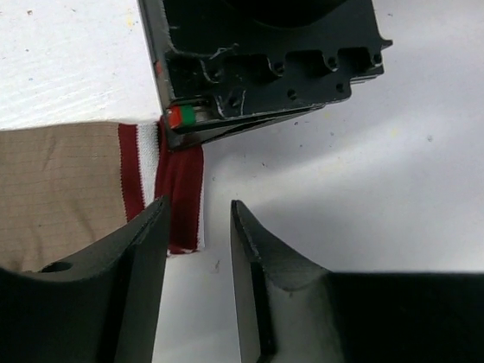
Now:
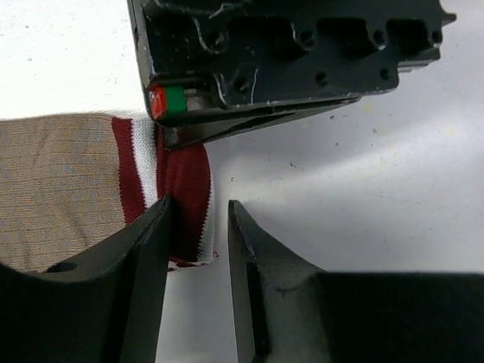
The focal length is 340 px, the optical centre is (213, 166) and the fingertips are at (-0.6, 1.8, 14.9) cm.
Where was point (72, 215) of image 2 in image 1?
[79, 211]
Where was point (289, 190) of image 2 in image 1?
[262, 186]
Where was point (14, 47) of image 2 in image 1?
[16, 68]
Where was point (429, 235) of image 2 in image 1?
[380, 219]
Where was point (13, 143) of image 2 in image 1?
[24, 149]
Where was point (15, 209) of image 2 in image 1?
[28, 207]
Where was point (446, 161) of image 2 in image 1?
[390, 157]
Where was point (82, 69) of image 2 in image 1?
[81, 85]
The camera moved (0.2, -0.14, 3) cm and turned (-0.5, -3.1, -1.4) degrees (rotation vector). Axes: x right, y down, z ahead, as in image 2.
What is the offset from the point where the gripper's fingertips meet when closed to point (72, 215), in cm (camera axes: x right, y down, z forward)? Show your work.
Match in image 1: (79, 211)
Lens distortion: small
With the camera's turn undone = (79, 211) rotated by (0.5, 3.1, 1.4) degrees = (99, 204)
Disparity in x = 99 - 72 = 27 px
Pixels from centre = 99 - 213 = -114 px
Depth = (focal length * move right - pixels from centre * move ahead) / disparity = (340 * 0.2 - (-114) * 3) / 27 = (68 - (-342)) / 27 = 410 / 27 = 15.2 cm
Right of the camera = (x - centre x) * depth / focal length = (72 - 213) * 15.2 / 340 = -6.3 cm
Down from the camera = (y - centre y) * depth / focal length = (215 - 166) * 15.2 / 340 = 2.2 cm
Offset = (right, down, depth) - fingertips = (-6.3, 2.2, 15.2) - (-0.6, 1.8, 14.9) = (-5.7, 0.4, 0.3) cm
Between the fingers? no
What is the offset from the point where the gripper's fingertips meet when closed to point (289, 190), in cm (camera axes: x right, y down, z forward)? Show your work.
Match in image 1: (262, 186)
Lens distortion: small
With the camera's turn undone = (262, 186) rotated by (0.5, 3.1, 1.4) degrees = (280, 185)
Disparity in x = 280 - 289 = -9 px, too small to triangulate
Depth ~ 16.3 cm
Right of the camera = (x - centre x) * depth / focal length = (289 - 213) * 16.3 / 340 = 3.6 cm
Down from the camera = (y - centre y) * depth / focal length = (190 - 166) * 16.3 / 340 = 1.2 cm
Offset = (right, down, depth) - fingertips = (3.6, 1.2, 16.3) - (-0.6, 1.8, 14.9) = (4.2, -0.6, 1.4) cm
Between the fingers? maybe
